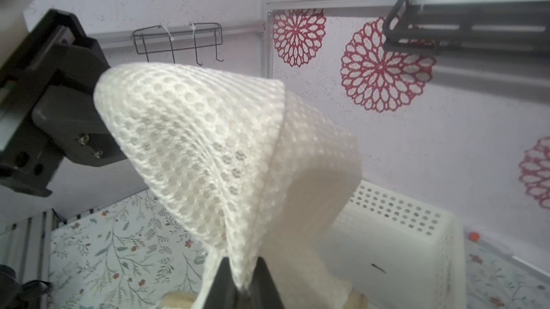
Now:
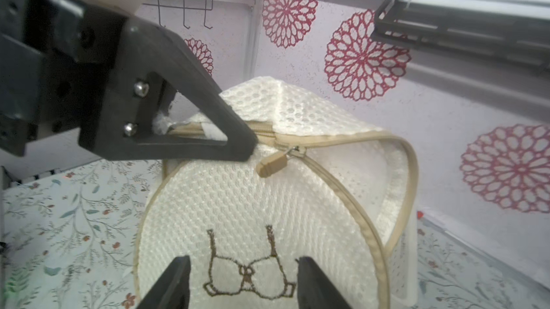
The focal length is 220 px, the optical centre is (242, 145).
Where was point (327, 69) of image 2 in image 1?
[344, 82]
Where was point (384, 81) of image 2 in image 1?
[408, 88]
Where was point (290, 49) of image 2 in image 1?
[304, 67]
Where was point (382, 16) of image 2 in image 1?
[394, 22]
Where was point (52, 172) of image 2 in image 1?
[91, 211]
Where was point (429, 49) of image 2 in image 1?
[451, 53]
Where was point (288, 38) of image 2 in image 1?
[301, 56]
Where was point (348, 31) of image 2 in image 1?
[362, 42]
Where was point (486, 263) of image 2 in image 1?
out of view
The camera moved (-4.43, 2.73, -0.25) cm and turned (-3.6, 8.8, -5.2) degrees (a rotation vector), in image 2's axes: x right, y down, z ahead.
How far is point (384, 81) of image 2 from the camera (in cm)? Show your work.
Match in image 1: (408, 88)
Lens distortion: small
With the camera's turn undone = (408, 88) rotated by (3.6, -8.8, 5.2) degrees = (367, 92)
Parallax in x = 367 - 384 = -17 px
Pixels from centre = 367 - 242 = 125 px
Depth = (focal length × move right - pixels from centre × move ahead) / parallax = (220 × (-4.43) - 125 × (-0.25)) / (-17) = (-974.6 - (-31.25)) / (-17) = -943.35 / (-17) = 55.5 cm
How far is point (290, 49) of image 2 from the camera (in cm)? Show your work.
Match in image 1: (304, 67)
Lens distortion: small, but non-square pixels can throw off triangulation
Depth by eye ≈ 72.4 cm
